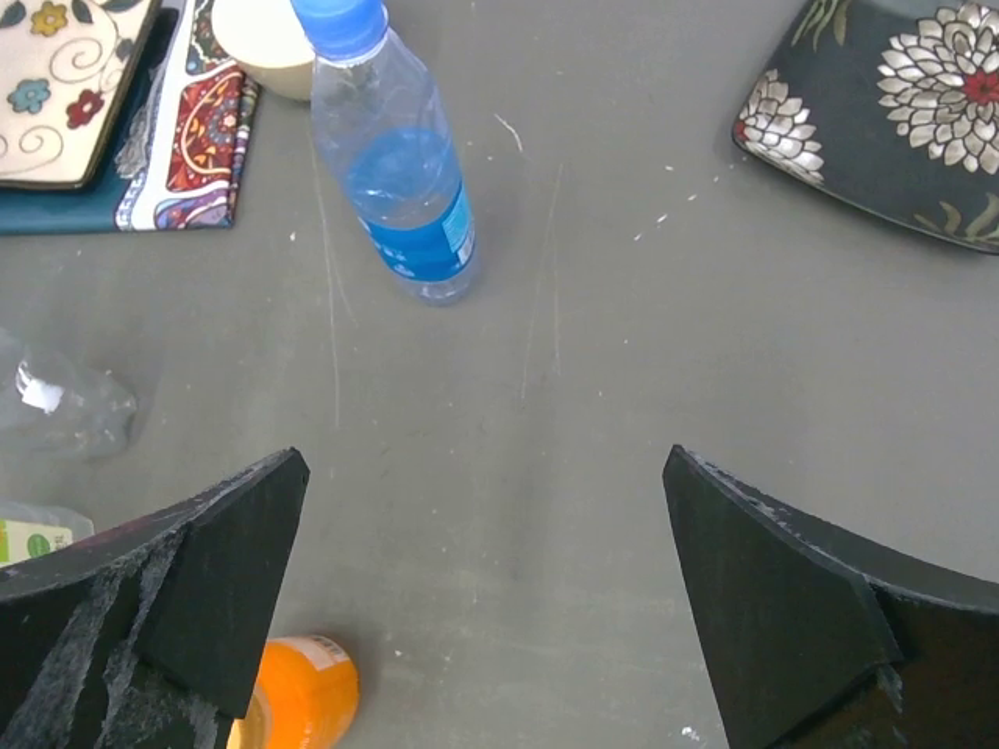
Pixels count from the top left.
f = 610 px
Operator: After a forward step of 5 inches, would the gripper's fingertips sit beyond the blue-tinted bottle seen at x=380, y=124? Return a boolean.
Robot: false
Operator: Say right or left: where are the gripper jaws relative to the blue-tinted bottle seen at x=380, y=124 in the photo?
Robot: right
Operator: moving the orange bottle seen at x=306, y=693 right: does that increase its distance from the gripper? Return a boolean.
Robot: false
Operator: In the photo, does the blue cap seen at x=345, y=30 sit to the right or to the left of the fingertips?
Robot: left
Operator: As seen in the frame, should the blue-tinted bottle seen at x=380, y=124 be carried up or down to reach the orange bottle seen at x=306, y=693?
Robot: down
